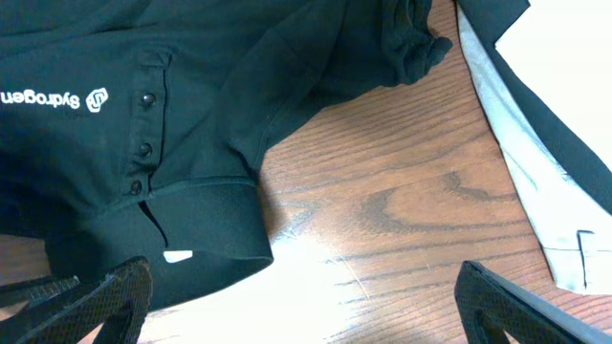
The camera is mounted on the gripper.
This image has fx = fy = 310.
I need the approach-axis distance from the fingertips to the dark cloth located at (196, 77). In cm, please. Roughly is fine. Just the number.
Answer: 22
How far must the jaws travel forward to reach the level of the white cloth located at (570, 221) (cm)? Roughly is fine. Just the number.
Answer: 14
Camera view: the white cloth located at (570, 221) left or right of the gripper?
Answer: right
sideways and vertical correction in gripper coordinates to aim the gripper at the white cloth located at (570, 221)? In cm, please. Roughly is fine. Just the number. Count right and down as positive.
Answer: (22, 7)
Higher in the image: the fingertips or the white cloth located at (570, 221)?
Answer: the white cloth located at (570, 221)
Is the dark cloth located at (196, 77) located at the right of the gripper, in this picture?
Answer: no
